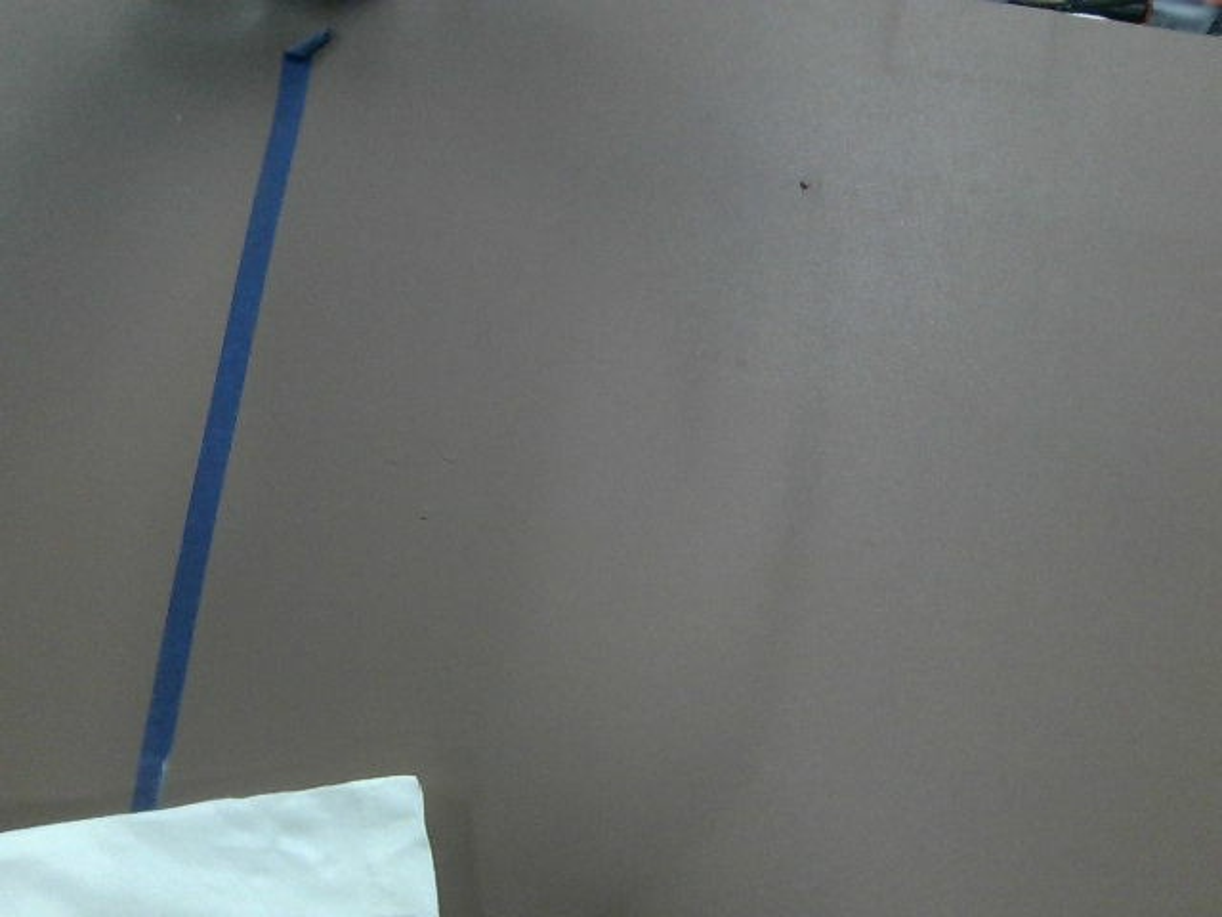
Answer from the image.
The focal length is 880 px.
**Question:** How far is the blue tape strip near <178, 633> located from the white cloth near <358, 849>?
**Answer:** 0.093 m or so.

